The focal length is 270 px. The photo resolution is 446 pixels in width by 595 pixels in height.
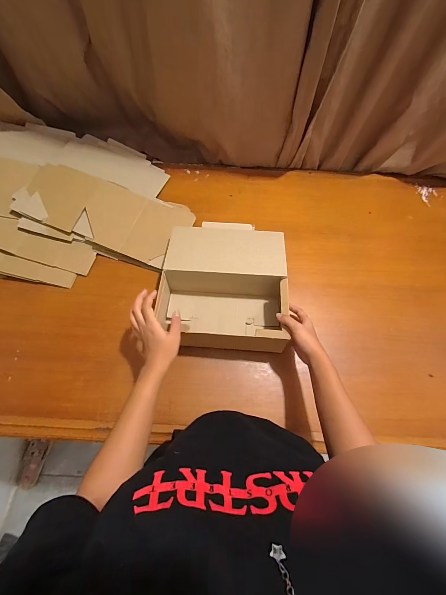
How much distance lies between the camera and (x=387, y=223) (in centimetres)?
75.5

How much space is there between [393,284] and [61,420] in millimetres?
823

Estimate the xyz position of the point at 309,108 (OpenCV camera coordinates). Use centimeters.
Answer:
(20.1, -44.1, 61.8)

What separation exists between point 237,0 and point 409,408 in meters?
0.842

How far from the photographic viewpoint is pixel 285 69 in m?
0.563

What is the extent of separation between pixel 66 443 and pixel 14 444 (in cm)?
18.9

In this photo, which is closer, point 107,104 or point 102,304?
point 102,304

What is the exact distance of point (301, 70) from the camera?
0.564 metres

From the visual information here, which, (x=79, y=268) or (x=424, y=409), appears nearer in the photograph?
(x=424, y=409)

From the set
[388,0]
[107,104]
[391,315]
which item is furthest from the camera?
[107,104]

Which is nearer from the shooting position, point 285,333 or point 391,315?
point 285,333

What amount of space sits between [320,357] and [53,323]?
23.39 inches

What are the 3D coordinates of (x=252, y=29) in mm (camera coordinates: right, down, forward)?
(57, -507, 502)

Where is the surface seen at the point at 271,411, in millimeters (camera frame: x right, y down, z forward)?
(101, 235, 548)

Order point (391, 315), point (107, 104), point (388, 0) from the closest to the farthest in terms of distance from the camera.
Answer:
1. point (388, 0)
2. point (391, 315)
3. point (107, 104)

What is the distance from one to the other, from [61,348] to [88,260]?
223mm

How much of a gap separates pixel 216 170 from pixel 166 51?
30.9 centimetres

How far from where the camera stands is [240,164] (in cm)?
81.5

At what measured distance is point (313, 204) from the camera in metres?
0.761

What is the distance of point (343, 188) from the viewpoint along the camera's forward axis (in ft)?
2.559

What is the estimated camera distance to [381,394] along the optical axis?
0.567 metres

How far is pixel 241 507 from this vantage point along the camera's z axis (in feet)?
0.643

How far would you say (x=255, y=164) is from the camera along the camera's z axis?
805mm
